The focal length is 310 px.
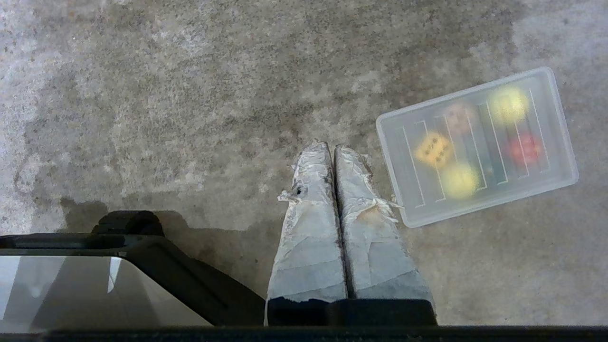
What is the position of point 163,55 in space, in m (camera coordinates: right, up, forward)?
(-0.261, 0.219, 0.562)

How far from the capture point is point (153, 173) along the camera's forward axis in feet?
1.92

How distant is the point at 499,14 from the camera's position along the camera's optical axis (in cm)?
52.4

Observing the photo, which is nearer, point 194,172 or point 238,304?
point 238,304

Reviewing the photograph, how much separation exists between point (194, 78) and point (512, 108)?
0.54 m

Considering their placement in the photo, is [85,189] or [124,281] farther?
[85,189]

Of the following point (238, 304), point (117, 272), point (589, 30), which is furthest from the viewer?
point (589, 30)

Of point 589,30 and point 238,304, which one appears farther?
point 589,30

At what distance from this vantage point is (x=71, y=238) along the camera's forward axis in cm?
37.5

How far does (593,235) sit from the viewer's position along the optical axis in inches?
21.92

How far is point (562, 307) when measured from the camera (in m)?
0.57

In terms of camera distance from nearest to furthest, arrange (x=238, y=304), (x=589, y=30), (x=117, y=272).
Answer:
(x=117, y=272) → (x=238, y=304) → (x=589, y=30)

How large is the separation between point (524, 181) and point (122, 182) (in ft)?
2.33

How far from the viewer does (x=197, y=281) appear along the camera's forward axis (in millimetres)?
391

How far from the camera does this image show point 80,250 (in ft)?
1.11

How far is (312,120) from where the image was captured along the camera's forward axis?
558mm

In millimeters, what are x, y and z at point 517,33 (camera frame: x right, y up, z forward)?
(368, 245, 525)

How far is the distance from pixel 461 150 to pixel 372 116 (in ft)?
0.52

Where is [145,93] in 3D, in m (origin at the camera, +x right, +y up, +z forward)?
(-0.299, 0.151, 0.571)

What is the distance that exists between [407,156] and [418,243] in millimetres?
178

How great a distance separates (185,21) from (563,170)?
2.235ft

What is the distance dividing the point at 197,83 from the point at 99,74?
191 mm

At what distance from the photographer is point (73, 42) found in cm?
57.0
